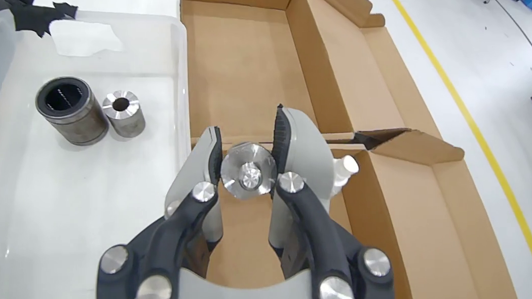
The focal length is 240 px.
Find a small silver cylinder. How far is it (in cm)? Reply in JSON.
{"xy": [123, 115], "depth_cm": 27.0}
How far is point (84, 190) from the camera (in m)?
0.27
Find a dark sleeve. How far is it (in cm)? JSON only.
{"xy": [70, 112], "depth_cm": 23.8}
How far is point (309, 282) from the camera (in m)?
0.06
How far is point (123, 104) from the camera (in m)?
0.28
